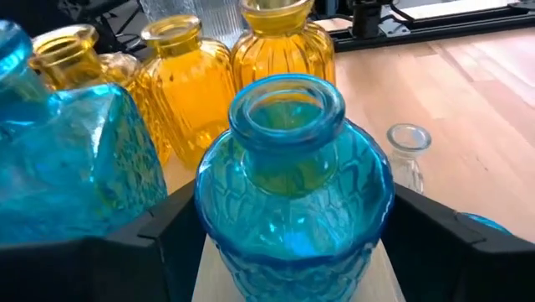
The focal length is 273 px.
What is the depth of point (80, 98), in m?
0.113
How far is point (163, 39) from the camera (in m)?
0.152
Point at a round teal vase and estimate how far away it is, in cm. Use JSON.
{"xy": [292, 184], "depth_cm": 8.2}
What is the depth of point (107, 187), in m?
0.098
